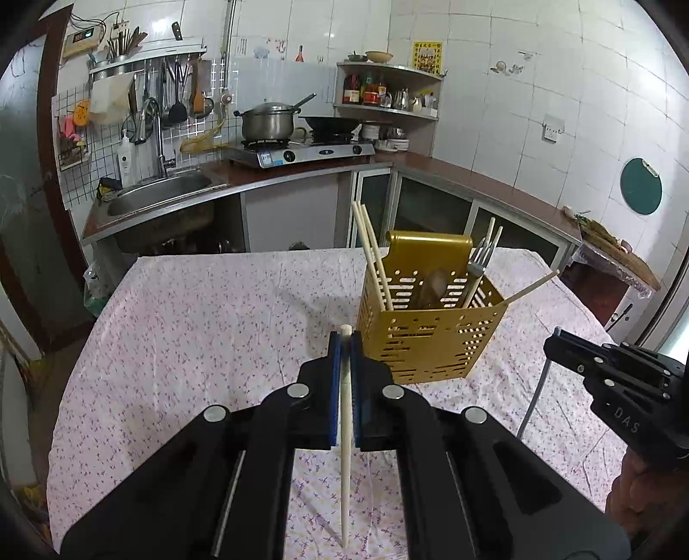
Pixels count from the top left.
Straight-line distance, the flowered tabletop at <193, 327> to point <275, 323> (centimeters)? 12.7 cm
In this picture, how far from the camera is the flowered tabletop at <193, 327> (centimeters)? 34.3 cm
What's the camera's distance to point <423, 210> (centimeters)? 145.9 cm
What depth would a depth sensor at the camera report for point <195, 382> (centimeters)? 27.2 cm
How far from the camera would you say point <155, 159> is (centimeters)? 93.9 cm
